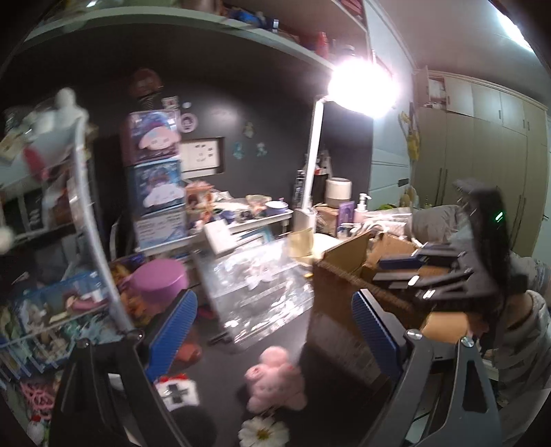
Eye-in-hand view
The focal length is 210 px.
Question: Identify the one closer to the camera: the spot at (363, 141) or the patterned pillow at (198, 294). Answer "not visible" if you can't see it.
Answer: not visible

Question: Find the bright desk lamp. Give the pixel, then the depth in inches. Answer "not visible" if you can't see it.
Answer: (361, 87), 14.4 inches

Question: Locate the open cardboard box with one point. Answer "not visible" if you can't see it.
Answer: (347, 292)

